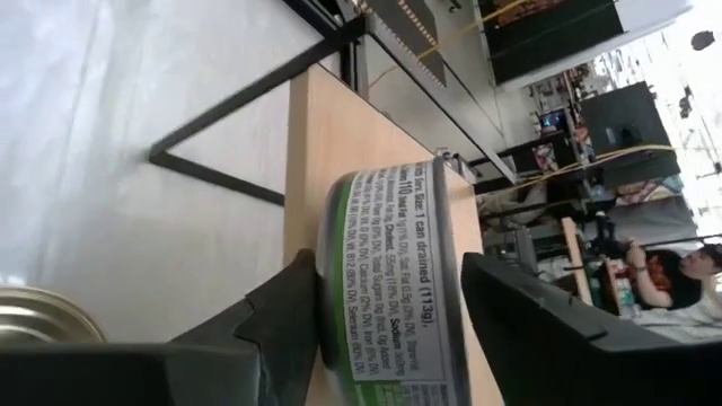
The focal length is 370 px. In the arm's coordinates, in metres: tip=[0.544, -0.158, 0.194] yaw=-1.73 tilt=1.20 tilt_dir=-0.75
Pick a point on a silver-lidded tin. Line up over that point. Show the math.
Silver-lidded tin: pixel (392, 328)
Going straight down, the gripper lands at: (111, 334)
Error right in the image ≈ -0.015 m (measured parallel to the ground, though from here the point appears right of the landing spot)
Error up in the image ≈ -0.021 m
Image right, in the arm's axes = (cos(yaw), sin(yaw)) = (cos(-1.73), sin(-1.73)) = (-0.159, -0.987)
Image up, in the arm's axes = (-sin(yaw), cos(yaw)) = (0.987, -0.159)
Move = error right × image right + error up × image up = -0.015 × (-0.159, -0.987) + (-0.021) × (0.987, -0.159) = (-0.018, 0.018) m
New position = tip + move = (0.544, -0.158) + (-0.018, 0.018) = (0.526, -0.140) m
Length of the move = √((-0.018)² + 0.018²) = 0.025 m
Lined up to begin with (within 0.02 m)? 0.025 ≥ 0.02, so no
